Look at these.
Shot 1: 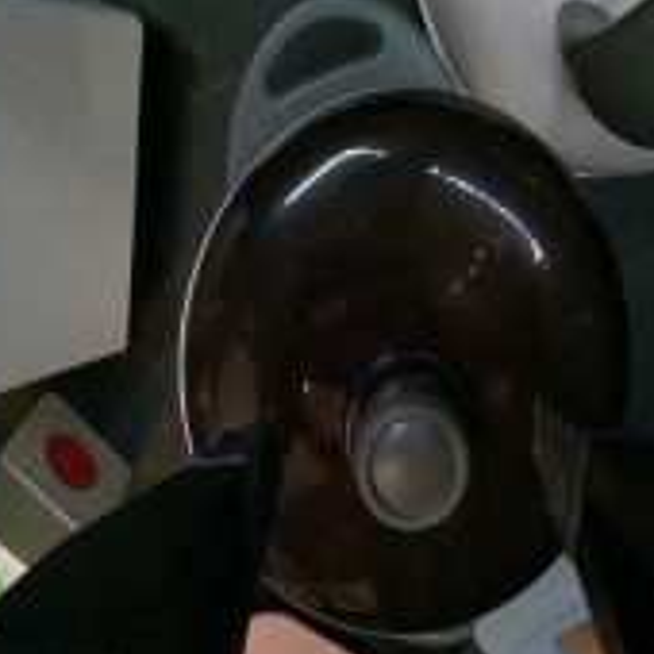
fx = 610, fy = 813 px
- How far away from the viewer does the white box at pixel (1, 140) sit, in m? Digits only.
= 0.144
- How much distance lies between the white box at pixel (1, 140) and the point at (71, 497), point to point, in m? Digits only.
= 0.091
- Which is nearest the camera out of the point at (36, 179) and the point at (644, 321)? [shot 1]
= point at (36, 179)
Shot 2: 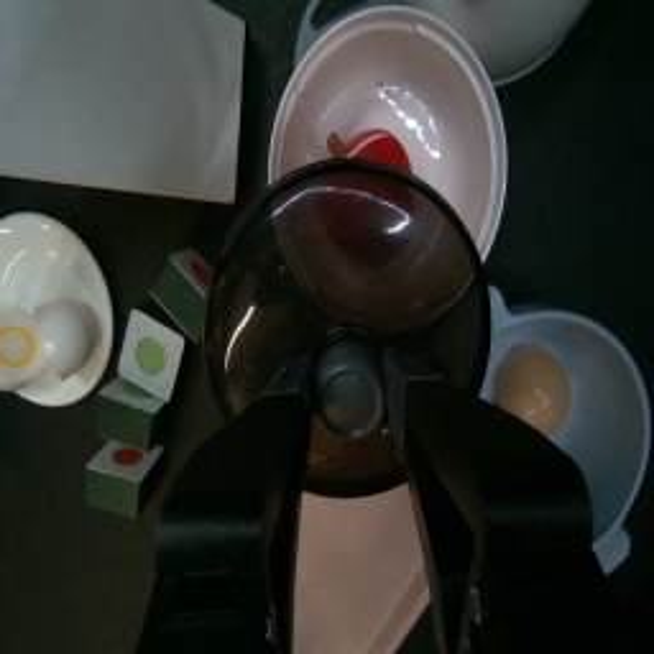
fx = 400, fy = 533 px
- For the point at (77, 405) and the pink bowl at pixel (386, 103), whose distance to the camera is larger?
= point at (77, 405)
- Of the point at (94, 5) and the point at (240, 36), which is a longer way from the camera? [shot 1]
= point at (240, 36)
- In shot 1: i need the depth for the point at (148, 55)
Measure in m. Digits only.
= 0.191
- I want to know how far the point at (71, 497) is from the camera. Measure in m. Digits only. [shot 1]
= 0.198
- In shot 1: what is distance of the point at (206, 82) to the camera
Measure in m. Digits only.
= 0.193
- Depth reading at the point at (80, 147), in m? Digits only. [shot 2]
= 0.164
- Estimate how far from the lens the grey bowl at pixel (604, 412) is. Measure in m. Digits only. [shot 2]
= 0.257
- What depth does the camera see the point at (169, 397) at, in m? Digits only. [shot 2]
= 0.260
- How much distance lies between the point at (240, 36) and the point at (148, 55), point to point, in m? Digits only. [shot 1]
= 0.029
